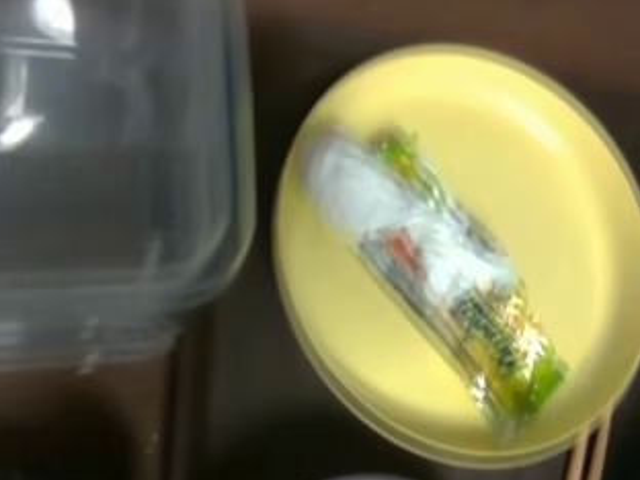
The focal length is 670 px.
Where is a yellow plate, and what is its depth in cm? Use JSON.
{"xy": [522, 152], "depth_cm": 32.7}
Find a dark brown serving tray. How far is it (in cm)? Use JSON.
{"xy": [267, 437], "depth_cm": 26.5}
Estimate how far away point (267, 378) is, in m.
0.270
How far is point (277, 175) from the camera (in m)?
0.291
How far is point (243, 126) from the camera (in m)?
0.180
